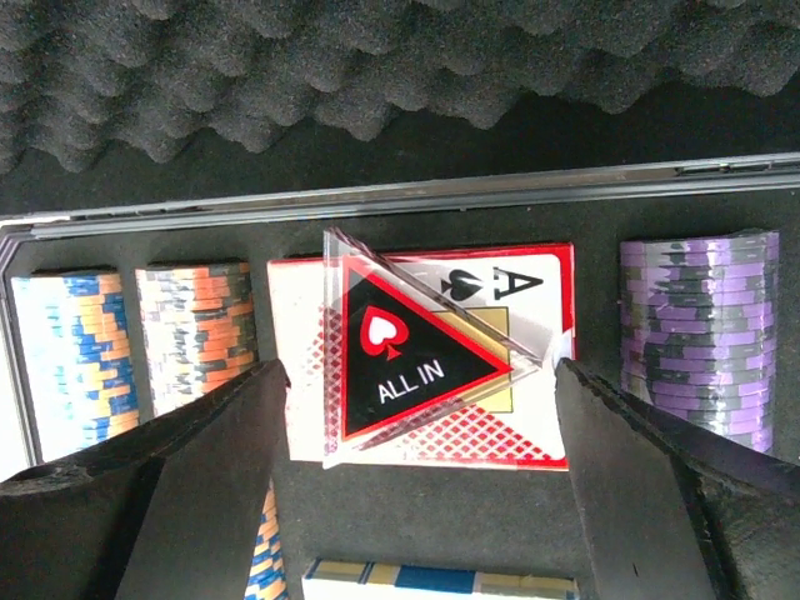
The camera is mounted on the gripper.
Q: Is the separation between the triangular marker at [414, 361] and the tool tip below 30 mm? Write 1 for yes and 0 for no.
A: 1
